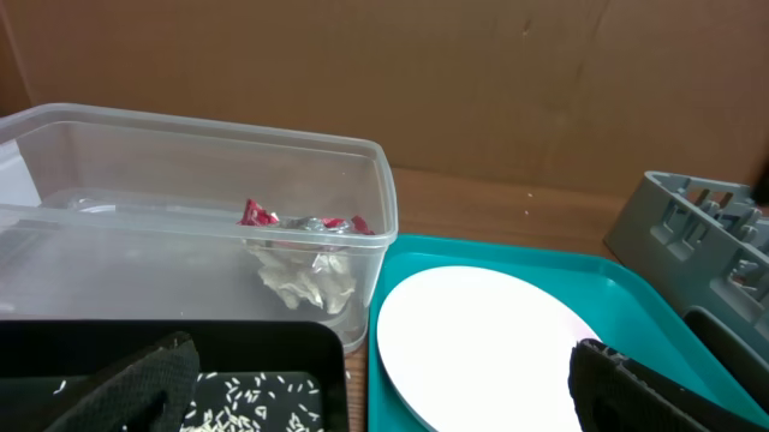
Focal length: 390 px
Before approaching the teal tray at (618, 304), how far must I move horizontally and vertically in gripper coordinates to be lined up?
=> right 0.24 m, down 0.19 m
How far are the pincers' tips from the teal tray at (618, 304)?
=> 0.40 m
